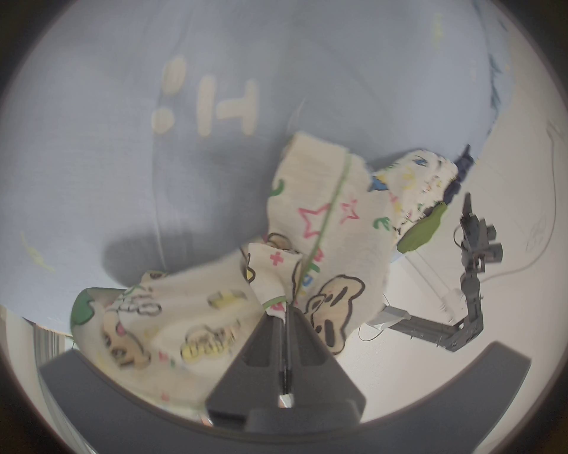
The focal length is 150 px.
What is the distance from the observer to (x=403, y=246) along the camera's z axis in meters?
0.454

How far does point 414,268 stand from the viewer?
754mm

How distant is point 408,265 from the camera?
2.593ft
